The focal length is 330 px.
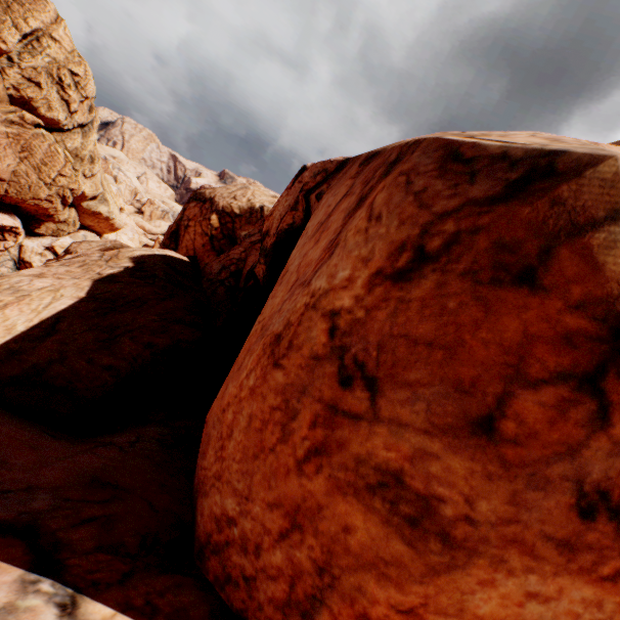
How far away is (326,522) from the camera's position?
3.68 metres

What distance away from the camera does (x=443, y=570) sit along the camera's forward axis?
3076 mm

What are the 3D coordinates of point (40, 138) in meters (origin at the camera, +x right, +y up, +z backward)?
(-31.25, 19.91, -38.19)

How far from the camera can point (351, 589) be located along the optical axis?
11.3 ft

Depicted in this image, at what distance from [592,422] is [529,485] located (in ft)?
2.40

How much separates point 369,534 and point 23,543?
15.2ft

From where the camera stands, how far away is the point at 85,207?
47257mm

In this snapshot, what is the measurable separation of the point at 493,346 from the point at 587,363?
65cm

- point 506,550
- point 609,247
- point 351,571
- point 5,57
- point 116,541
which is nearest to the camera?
point 609,247

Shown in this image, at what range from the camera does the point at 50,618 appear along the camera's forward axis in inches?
131

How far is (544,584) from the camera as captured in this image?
2954mm

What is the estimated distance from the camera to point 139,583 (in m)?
4.37

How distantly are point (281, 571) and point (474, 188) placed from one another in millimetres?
4937

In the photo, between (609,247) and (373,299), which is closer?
(609,247)

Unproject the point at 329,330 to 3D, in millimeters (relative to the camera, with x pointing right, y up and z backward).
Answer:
(241, -247, -3920)

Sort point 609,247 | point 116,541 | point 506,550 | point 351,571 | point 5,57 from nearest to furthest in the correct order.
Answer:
point 609,247 → point 506,550 → point 351,571 → point 116,541 → point 5,57

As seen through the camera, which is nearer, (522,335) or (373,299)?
(522,335)

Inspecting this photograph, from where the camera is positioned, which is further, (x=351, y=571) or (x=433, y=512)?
(x=351, y=571)

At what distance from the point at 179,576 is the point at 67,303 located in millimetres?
10665

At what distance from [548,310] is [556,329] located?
162mm

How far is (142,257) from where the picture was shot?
16.4 metres

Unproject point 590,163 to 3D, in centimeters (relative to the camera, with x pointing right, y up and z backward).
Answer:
(227, 119, -264)

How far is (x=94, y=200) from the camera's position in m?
47.2
